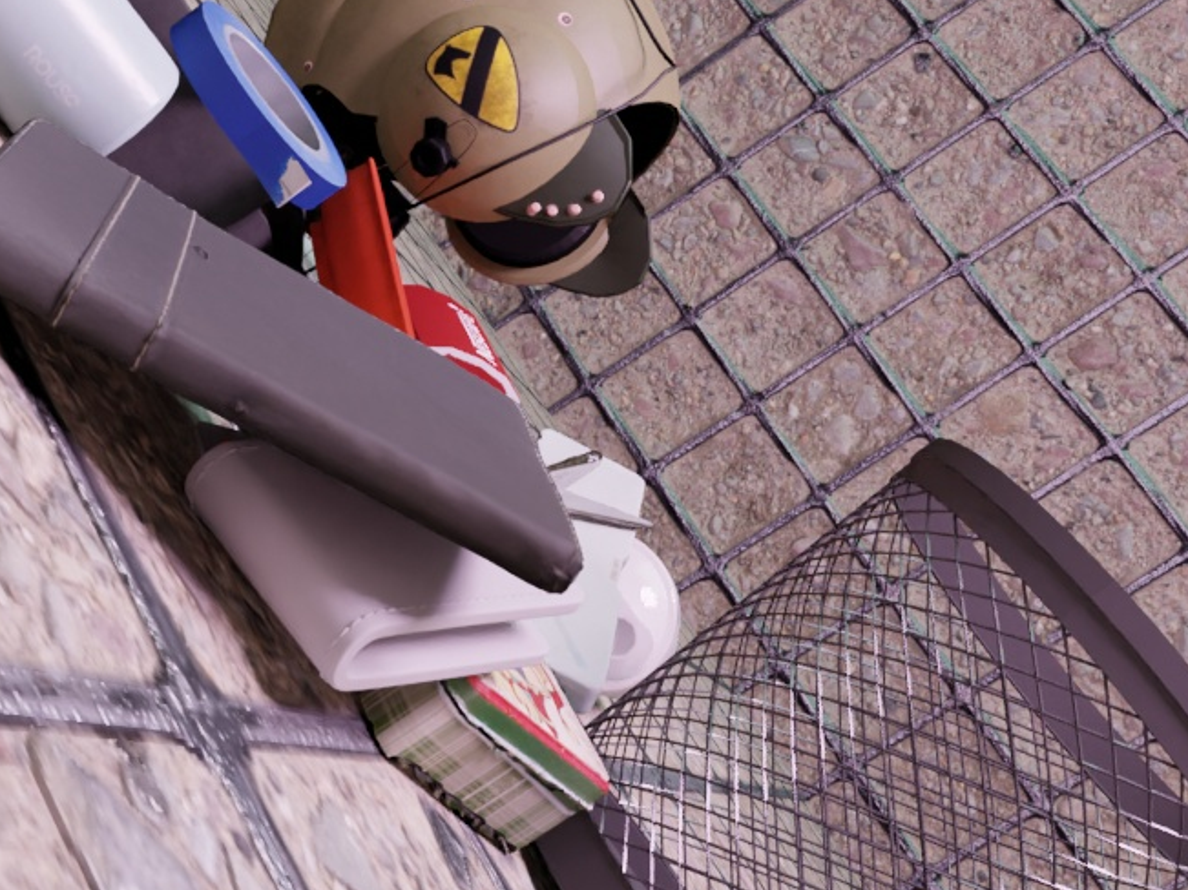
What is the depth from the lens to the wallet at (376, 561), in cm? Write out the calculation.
Edges: (186, 488), (541, 661)
Physical size parallel to the image plane ~ 13.1 cm
Apparent size = sqrt((541 - 186)**2 + (661 - 488)**2) = 395 px
Focal length ~ 1670 px
Depth = focal length * physical size / apparent size = 1670 * 13.1 / 395 = 55.4 cm
